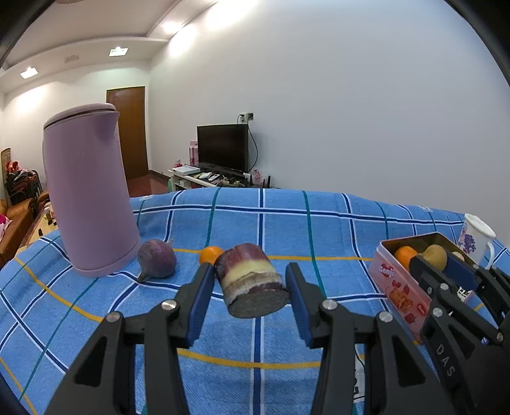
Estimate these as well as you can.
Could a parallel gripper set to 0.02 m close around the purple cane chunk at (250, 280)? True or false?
False

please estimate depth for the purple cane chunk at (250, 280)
The distance from the camera to the purple cane chunk at (250, 280) is 4 in.

